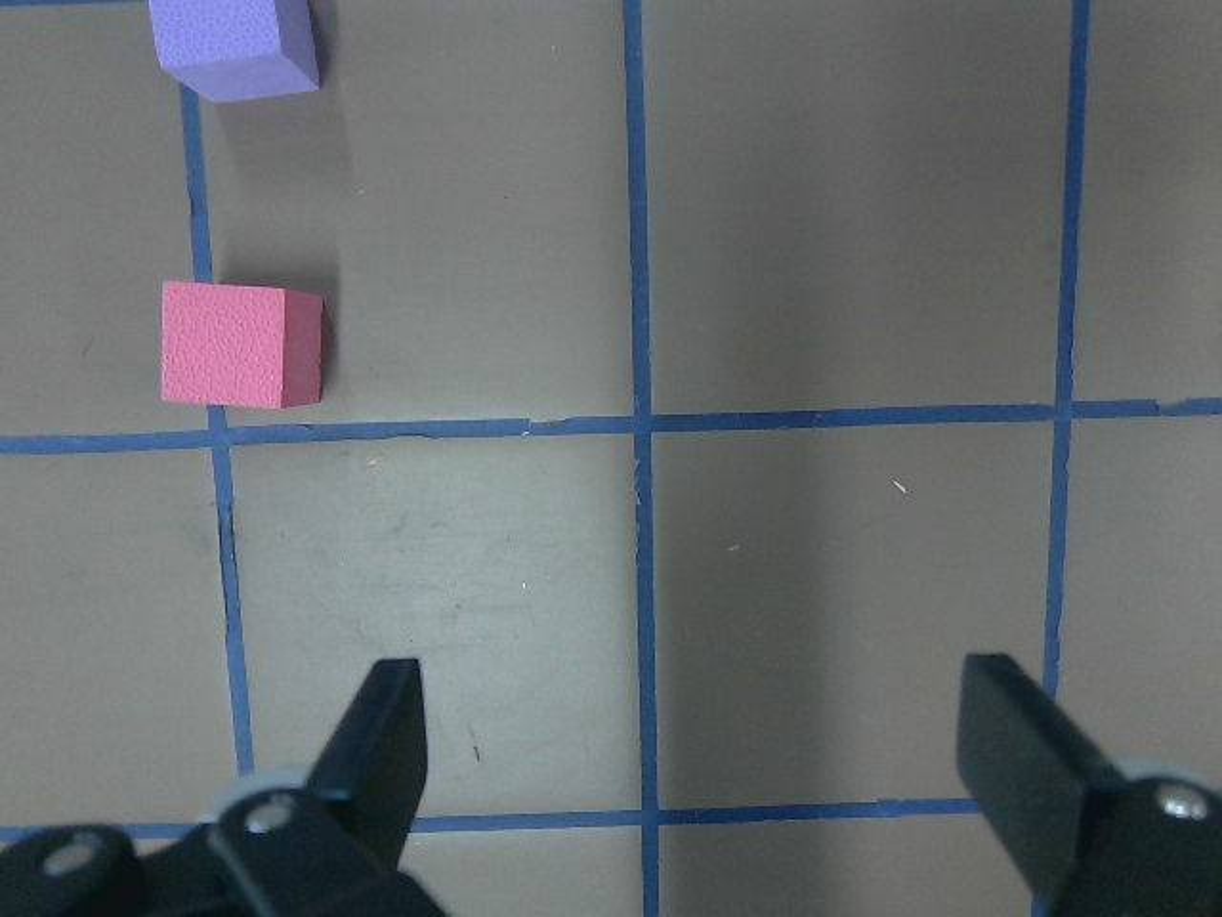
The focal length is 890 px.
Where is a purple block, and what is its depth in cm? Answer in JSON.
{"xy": [235, 48], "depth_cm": 41.8}
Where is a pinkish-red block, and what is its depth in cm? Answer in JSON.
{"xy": [239, 344], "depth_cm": 44.0}
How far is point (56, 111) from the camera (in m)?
0.480
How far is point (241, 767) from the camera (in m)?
0.532
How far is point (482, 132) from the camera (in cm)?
48.5
